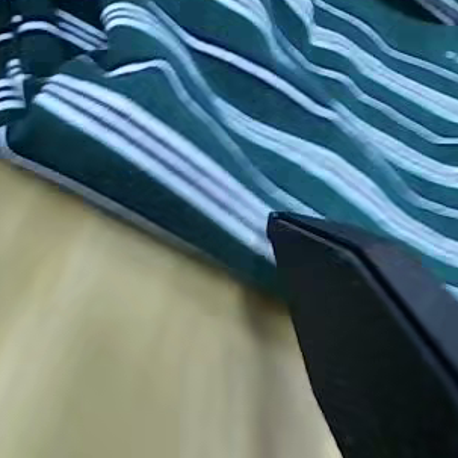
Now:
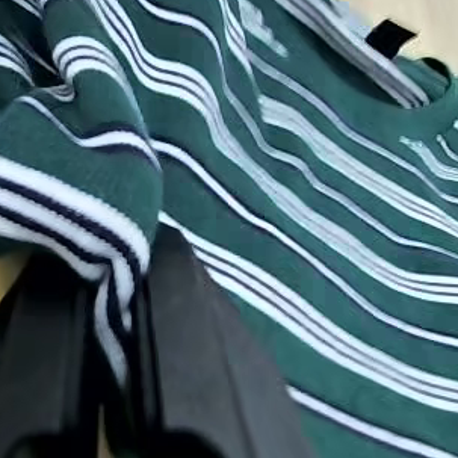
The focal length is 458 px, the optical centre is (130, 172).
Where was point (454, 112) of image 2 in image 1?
out of view
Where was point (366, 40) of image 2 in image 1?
out of view
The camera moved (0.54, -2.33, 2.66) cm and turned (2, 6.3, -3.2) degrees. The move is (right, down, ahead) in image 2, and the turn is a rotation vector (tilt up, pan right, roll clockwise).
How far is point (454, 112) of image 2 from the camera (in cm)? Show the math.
Match in image 1: out of view, so can't triangulate
Depth: about 22.9 cm
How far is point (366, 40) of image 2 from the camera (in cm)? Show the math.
Match in image 1: out of view, so can't triangulate
Depth: about 23.1 cm
